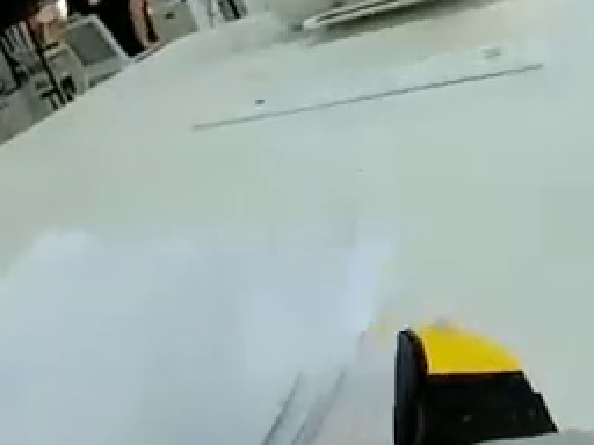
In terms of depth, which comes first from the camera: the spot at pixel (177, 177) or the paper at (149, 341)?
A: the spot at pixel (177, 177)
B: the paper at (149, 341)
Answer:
B
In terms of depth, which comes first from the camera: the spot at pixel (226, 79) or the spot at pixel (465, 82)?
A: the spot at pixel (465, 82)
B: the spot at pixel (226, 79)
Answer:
A
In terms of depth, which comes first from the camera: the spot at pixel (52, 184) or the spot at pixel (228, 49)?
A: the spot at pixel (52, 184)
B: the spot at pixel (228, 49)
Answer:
A
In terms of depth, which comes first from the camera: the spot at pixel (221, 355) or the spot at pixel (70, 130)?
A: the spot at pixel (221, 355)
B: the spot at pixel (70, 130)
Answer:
A
